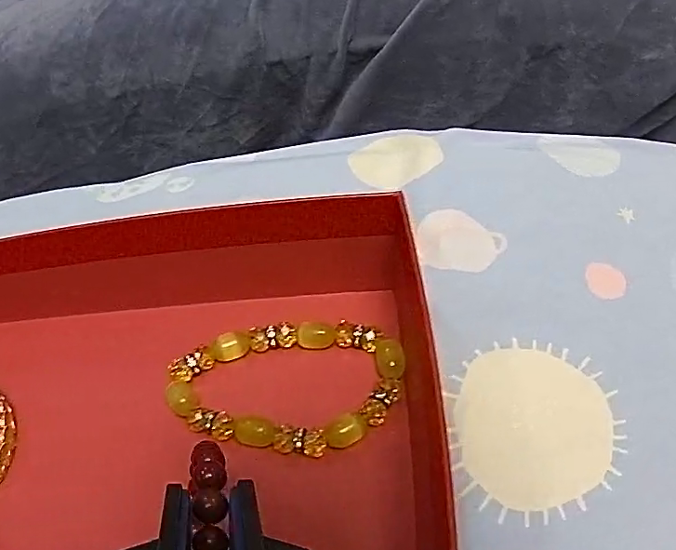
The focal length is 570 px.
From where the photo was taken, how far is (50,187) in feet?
2.325

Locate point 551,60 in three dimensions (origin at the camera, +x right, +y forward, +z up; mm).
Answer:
(277, 658, 271)

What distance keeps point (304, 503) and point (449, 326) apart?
0.085 meters

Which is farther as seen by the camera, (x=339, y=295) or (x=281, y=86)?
(x=281, y=86)

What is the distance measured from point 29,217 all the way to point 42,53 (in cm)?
44.6

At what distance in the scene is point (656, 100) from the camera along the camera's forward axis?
26.79 inches

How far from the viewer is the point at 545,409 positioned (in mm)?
191

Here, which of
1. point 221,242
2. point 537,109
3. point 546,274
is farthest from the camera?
point 537,109

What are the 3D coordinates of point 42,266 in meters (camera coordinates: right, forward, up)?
(-0.114, 0.204, 0.006)

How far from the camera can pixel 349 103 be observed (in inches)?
27.03

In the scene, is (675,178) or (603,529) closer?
(603,529)

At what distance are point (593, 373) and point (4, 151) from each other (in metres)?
0.720

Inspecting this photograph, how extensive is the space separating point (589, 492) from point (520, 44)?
0.610 meters

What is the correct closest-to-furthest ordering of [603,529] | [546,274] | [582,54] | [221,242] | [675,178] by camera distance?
[603,529] < [221,242] < [546,274] < [675,178] < [582,54]

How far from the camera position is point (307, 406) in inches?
7.63

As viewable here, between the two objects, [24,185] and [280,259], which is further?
[24,185]

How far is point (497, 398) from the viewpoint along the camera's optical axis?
0.194 meters

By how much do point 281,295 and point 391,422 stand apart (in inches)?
2.61

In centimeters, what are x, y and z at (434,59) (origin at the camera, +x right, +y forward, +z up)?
(12.4, 65.4, 25.8)

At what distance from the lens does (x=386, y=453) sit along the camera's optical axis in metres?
0.182

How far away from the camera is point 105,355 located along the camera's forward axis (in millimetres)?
212

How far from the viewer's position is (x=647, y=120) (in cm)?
70.2

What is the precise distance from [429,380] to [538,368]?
7.0cm
